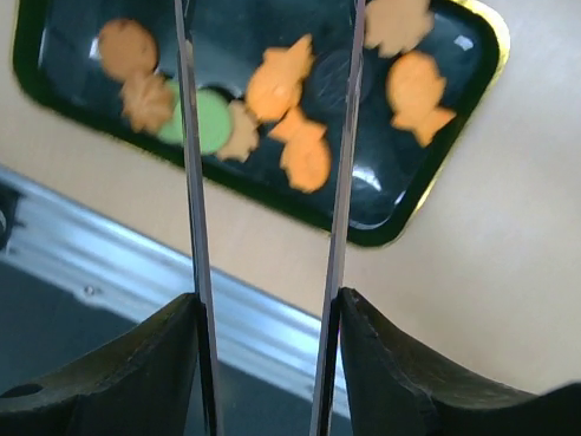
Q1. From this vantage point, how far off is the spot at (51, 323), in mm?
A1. 456 mm

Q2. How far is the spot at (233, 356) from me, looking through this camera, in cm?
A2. 44.7 cm

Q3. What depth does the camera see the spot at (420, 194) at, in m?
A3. 0.341 m

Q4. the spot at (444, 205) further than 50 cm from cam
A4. no

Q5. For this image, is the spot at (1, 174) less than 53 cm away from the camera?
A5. yes

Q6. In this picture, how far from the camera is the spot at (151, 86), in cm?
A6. 33.4 cm

